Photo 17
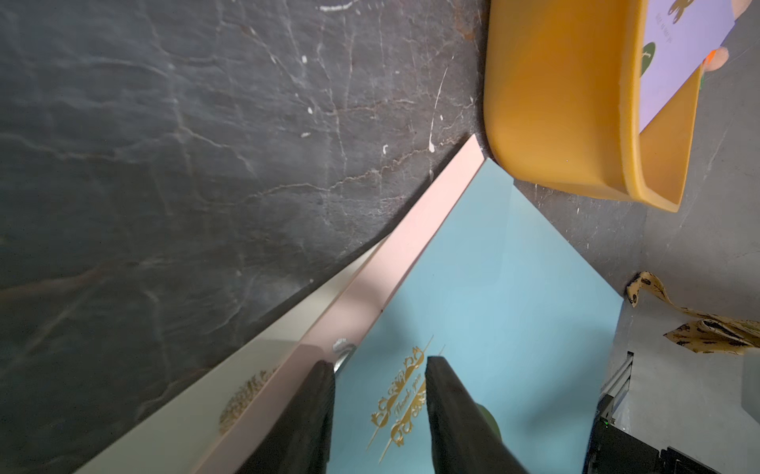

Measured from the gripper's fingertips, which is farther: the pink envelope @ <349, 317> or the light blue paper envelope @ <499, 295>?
the light blue paper envelope
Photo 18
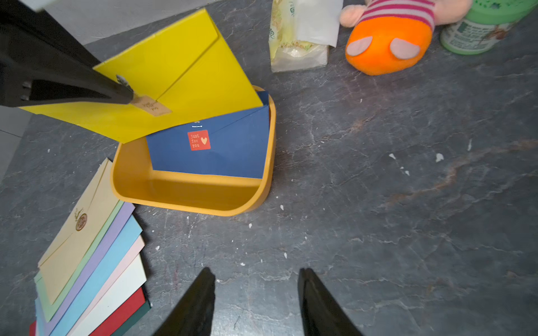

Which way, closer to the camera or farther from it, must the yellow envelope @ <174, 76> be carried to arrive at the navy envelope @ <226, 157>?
farther
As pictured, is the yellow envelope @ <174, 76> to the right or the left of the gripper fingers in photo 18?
left
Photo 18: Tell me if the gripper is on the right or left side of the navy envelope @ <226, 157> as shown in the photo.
right
